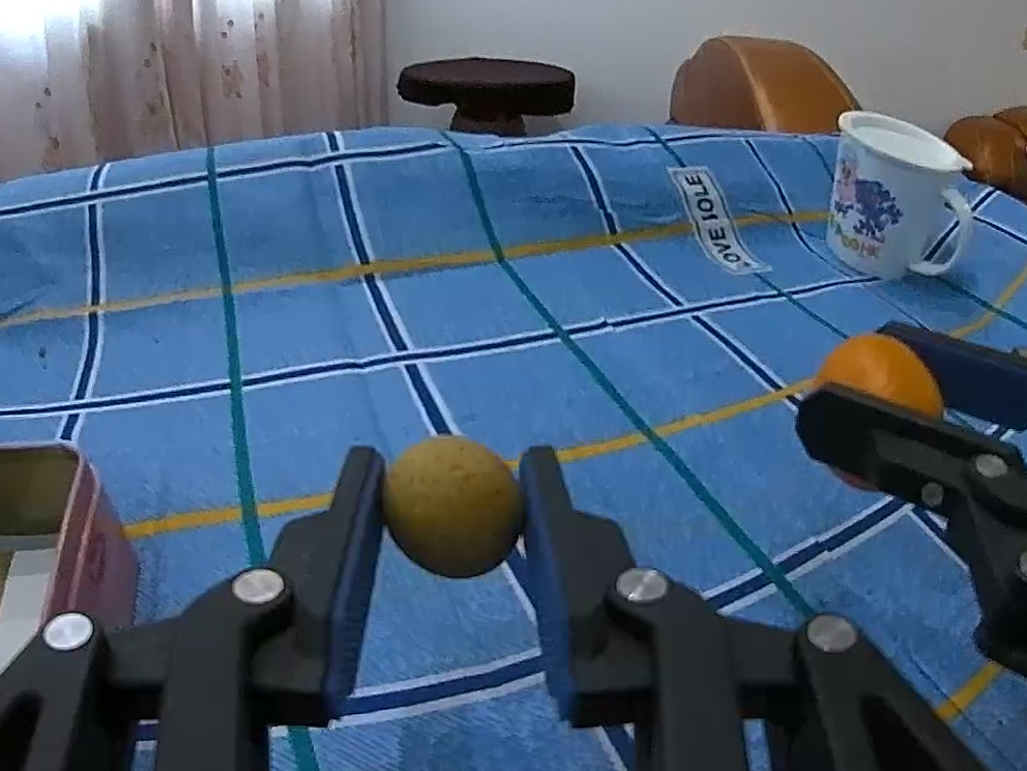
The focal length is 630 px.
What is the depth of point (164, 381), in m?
0.266
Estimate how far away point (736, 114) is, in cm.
131.3
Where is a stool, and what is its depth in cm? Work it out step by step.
Pixel: (495, 95)
Edge pixels: (398, 90), (574, 101)
Span in pixels = sqrt((574 - 398)**2 + (101 - 90)**2) = 176 px
True span ~ 57.9 cm
Depth = focal length * true span / span in pixels = 630 * 57.9 / 176 = 207.3 cm
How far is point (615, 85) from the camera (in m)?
2.313
